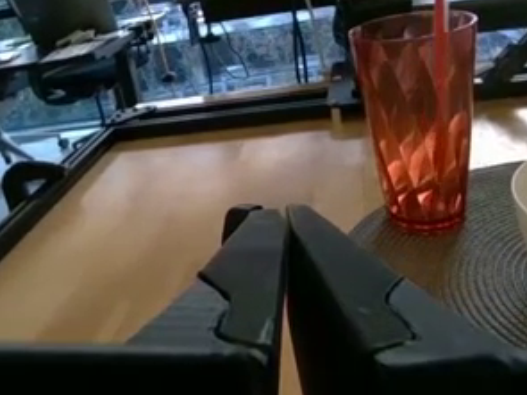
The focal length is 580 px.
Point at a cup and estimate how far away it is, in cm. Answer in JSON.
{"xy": [417, 106], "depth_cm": 42.0}
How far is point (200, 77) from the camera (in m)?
3.244
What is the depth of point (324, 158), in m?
0.650
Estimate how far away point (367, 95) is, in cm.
44.7
